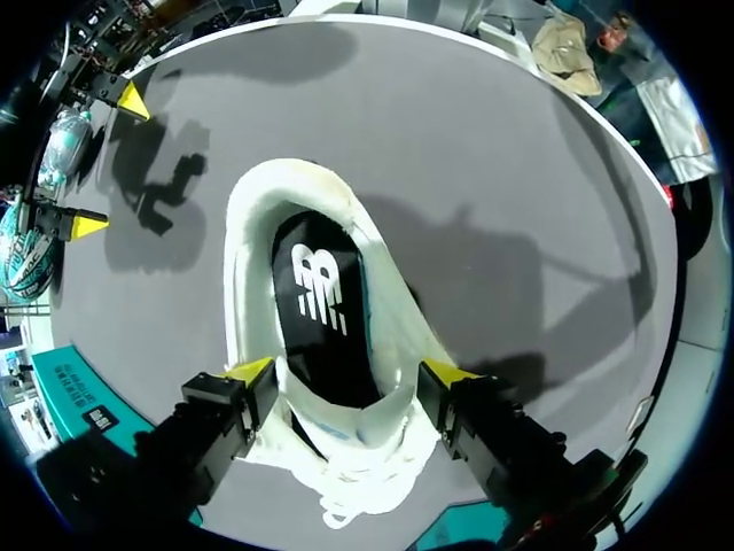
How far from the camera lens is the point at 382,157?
193 mm

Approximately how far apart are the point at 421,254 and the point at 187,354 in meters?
0.254

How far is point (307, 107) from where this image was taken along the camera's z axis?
0.639ft

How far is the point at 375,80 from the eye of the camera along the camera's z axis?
0.633ft

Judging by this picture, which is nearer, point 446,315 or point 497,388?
point 497,388

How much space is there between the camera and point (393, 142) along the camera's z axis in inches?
7.60

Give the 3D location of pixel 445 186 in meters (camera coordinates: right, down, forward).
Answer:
(0.076, -0.076, 0.192)

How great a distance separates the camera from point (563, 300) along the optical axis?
0.619ft

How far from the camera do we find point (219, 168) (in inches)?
7.79

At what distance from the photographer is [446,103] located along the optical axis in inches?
7.52

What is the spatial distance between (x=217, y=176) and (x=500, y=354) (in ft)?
1.062

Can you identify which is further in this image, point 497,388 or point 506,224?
point 506,224

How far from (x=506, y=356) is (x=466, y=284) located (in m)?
0.086

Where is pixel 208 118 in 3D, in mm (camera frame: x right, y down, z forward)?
(-173, -179, 198)

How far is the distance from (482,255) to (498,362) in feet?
0.338

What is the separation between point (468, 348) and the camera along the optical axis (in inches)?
7.59

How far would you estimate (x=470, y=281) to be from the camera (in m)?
0.192

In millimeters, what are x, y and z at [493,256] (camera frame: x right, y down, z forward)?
(120, -15, 191)

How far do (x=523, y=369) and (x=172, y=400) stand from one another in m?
0.402
